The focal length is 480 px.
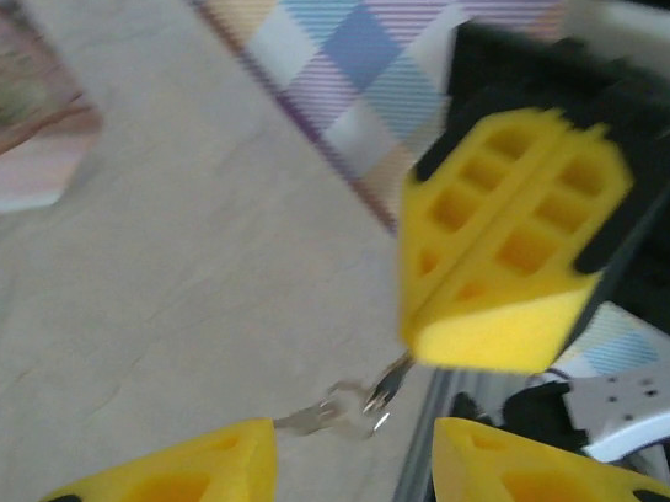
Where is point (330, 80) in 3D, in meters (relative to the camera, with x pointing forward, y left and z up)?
(0.719, 0.007, 0.252)

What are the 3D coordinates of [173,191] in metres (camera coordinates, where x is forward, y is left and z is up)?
(0.458, 0.151, 0.056)

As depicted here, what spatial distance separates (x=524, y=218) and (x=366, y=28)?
2.097 feet

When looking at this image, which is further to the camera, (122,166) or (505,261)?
(122,166)

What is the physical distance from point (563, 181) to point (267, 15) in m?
0.703

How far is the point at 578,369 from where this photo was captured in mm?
762

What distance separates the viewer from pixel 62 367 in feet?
1.008

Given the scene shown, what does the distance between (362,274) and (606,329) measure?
0.413 m

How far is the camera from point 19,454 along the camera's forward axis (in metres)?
0.267

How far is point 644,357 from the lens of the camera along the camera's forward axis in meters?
0.712

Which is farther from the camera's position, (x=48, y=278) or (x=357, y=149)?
(x=357, y=149)

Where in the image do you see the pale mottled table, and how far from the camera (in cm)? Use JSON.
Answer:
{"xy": [149, 334], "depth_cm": 36.1}

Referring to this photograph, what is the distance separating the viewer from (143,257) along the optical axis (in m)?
0.394

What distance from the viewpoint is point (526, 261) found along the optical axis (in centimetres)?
10.5

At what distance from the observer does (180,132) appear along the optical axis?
51.1 cm

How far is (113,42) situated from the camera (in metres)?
0.518

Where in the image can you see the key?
(387, 388)

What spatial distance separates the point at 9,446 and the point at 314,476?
0.215 meters
